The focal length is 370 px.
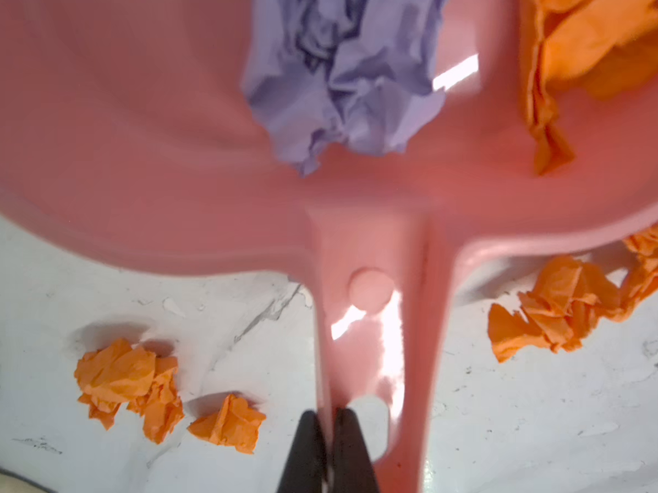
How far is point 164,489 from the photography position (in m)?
0.28

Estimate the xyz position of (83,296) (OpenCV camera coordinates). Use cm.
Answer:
(-9.8, 1.8, 15.0)

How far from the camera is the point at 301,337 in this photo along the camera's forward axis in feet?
0.52

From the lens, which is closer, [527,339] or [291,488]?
[291,488]

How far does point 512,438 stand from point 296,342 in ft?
0.43

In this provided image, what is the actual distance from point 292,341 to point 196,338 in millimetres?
42

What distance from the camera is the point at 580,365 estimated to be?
15.9cm

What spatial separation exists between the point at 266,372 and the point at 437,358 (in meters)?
0.11

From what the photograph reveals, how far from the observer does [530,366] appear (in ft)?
0.53

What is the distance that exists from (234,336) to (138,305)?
0.131 ft

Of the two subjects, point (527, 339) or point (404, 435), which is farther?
point (527, 339)

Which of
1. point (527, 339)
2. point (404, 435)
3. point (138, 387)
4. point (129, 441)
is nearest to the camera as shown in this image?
point (404, 435)

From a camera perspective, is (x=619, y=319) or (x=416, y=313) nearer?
(x=416, y=313)

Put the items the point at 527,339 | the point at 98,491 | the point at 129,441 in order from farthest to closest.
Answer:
1. the point at 98,491
2. the point at 129,441
3. the point at 527,339

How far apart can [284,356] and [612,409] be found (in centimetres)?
15.6

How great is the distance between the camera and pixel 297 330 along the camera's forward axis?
155mm

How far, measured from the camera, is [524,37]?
7.1 centimetres

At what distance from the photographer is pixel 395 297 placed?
0.08 meters

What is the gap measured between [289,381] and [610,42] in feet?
0.54

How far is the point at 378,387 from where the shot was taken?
0.09m

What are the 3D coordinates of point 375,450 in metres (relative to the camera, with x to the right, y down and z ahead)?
(0.026, 0.104, 0.212)

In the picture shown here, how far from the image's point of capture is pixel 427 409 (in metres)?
0.09

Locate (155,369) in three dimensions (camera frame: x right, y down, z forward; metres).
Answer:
(-0.074, 0.049, 0.162)
